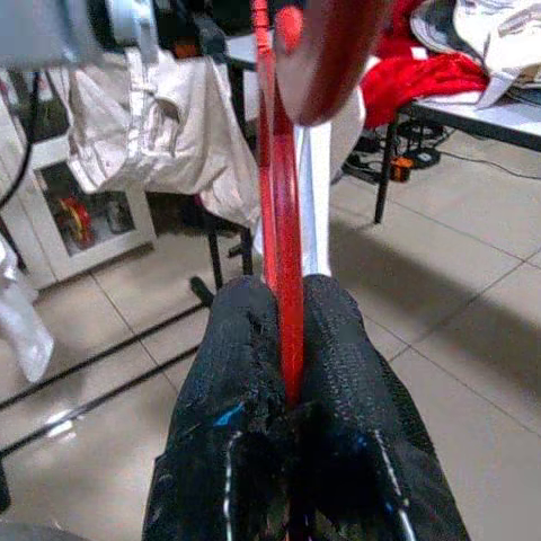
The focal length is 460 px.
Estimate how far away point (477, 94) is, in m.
0.613
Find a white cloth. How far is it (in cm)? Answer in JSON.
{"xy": [154, 124], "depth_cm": 87.0}
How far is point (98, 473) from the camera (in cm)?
96.7
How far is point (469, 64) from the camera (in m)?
0.629
